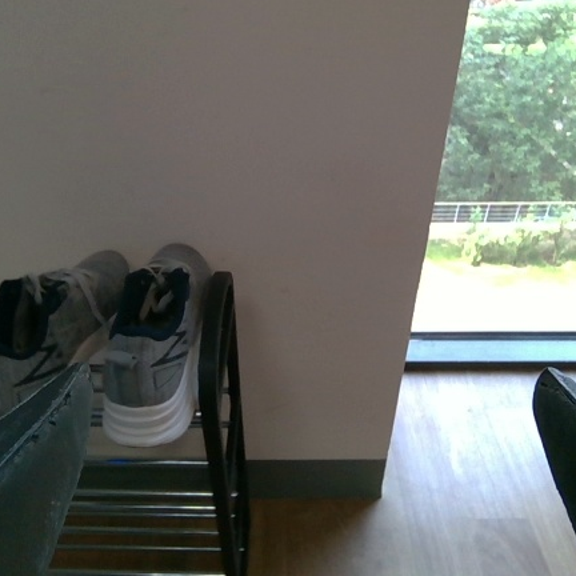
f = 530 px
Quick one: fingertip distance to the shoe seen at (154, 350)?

approx. 0.364 m

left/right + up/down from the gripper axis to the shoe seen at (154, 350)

left 0.107 m, down 0.216 m

